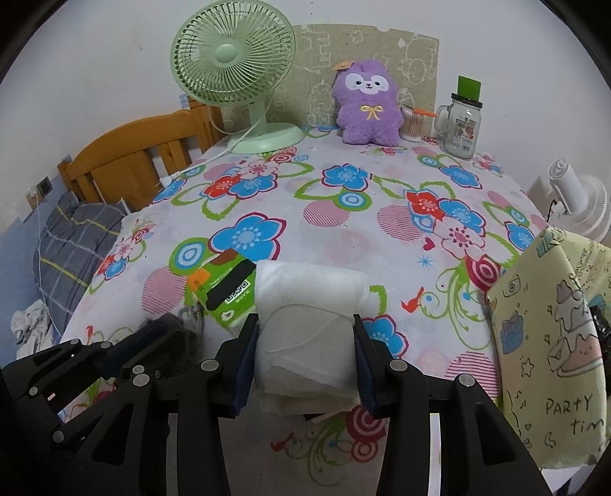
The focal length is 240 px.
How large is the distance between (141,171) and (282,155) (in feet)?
1.917

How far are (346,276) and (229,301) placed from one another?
0.280 feet

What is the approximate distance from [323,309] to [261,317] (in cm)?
3.0

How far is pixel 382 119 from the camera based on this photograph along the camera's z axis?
37.9cm

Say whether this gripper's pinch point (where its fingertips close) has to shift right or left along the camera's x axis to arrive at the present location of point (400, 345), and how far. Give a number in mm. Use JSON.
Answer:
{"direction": "right", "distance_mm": 71}

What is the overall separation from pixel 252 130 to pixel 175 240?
1.017ft

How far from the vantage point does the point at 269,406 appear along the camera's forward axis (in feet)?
0.320

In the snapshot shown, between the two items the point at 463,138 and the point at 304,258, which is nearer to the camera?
the point at 304,258

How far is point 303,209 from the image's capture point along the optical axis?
276mm

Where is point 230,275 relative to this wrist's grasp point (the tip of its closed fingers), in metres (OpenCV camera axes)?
(-0.059, -0.025, 0.052)

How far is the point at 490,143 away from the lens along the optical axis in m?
0.438

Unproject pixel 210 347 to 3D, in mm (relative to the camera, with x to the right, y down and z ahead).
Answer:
(-74, 68, 166)

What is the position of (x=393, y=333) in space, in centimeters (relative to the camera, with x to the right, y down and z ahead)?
(6.8, 5.5, 16.4)

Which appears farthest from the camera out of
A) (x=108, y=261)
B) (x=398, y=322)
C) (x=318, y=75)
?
(x=318, y=75)

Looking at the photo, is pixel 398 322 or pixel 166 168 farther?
pixel 166 168

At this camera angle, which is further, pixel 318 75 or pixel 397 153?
pixel 318 75

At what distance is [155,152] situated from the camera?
599 mm

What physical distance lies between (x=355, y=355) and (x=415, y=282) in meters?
0.126

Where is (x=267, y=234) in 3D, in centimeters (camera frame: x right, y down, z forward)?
(-3.9, -2.9, 24.9)

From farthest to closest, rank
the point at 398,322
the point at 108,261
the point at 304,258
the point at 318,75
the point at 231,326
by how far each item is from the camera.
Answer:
the point at 318,75 → the point at 108,261 → the point at 304,258 → the point at 398,322 → the point at 231,326

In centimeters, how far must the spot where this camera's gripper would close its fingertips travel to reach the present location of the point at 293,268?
3.3

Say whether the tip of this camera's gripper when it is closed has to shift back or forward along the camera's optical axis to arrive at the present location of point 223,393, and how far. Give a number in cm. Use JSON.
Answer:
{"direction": "back", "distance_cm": 6.3}

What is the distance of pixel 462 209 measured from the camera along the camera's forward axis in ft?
0.859

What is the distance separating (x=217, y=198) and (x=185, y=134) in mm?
401

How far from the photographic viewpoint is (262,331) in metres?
0.103

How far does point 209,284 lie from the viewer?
6.94 inches

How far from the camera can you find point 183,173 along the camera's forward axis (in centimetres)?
39.8
